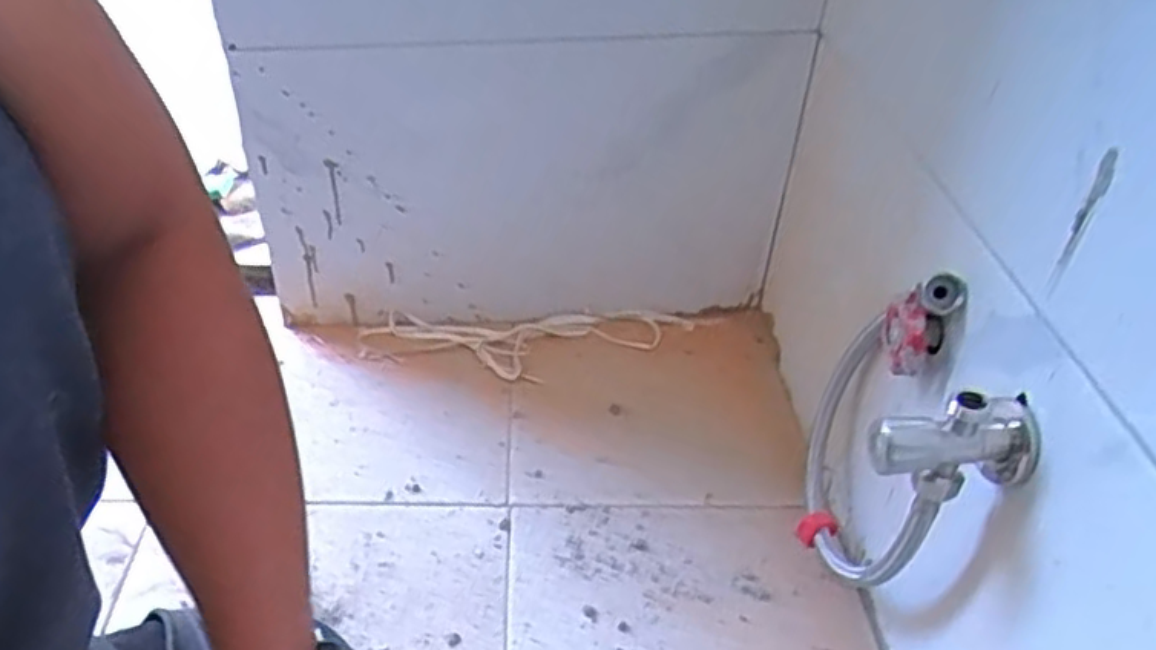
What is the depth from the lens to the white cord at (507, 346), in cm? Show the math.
Opposite edges: (358, 331), (689, 329)
Physical size parallel to the image plane ≈ 32.6 cm
Size in the image = √((689 − 358)² + (331 − 329)²) = 331 px
Focal length ≈ 880 px
Depth = focal length × physical size / size in the image = 880 × 32.6 / 331 = 86.7 cm
